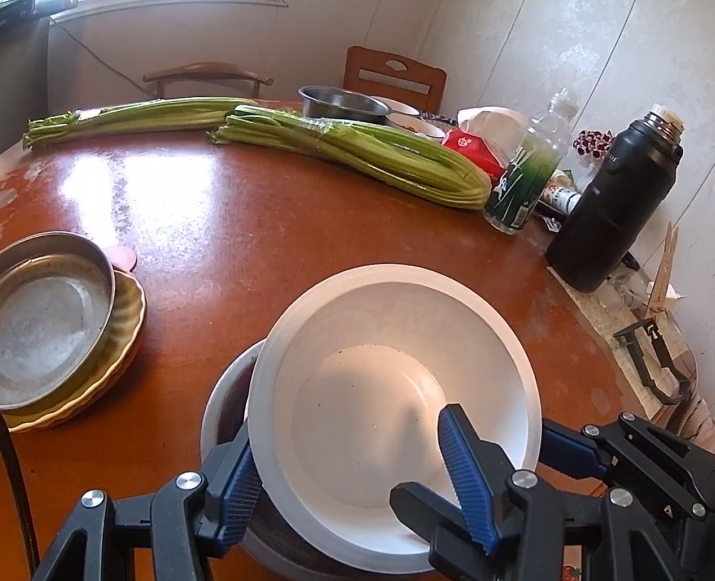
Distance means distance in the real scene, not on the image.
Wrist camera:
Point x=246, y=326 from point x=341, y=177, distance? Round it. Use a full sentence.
The estimated distance from point x=341, y=177 to point x=246, y=326 is 28 centimetres.

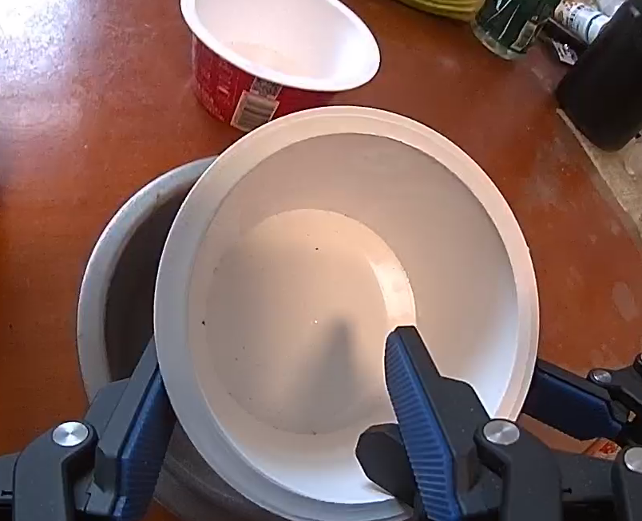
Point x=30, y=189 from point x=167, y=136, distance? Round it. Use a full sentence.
The estimated distance from point x=167, y=136 to point x=30, y=189 is 7 centimetres.

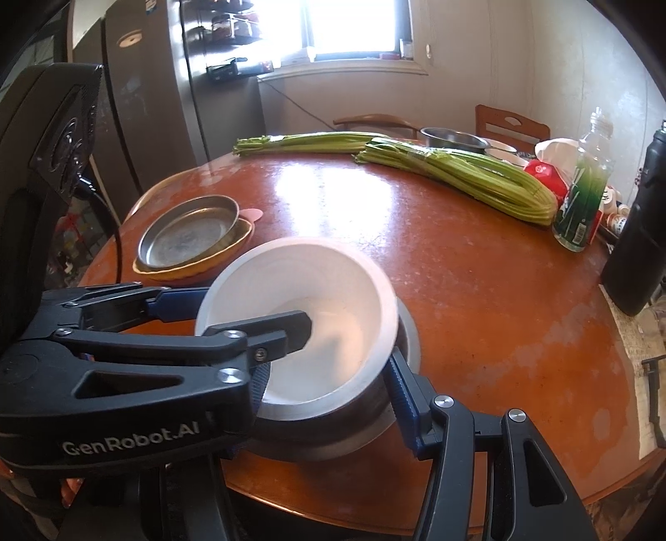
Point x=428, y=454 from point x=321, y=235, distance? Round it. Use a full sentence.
The estimated distance from point x=321, y=235 to point x=428, y=454 is 27 centimetres.

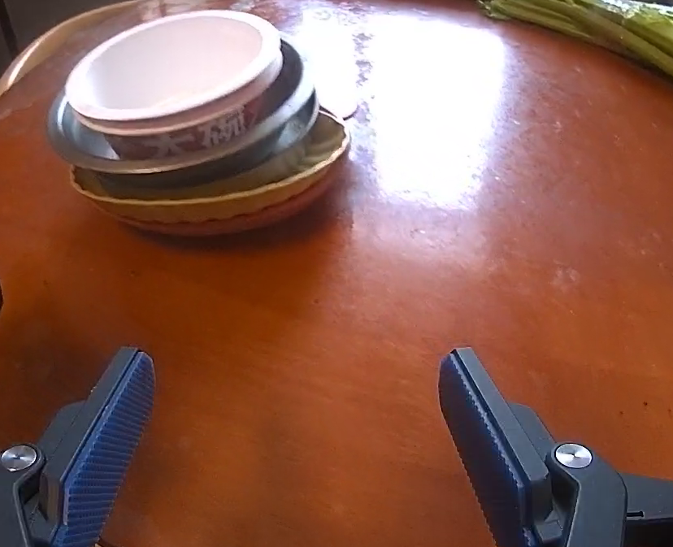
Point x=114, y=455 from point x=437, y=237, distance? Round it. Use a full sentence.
The estimated distance from point x=437, y=237 to point x=114, y=455 is 20 centimetres.

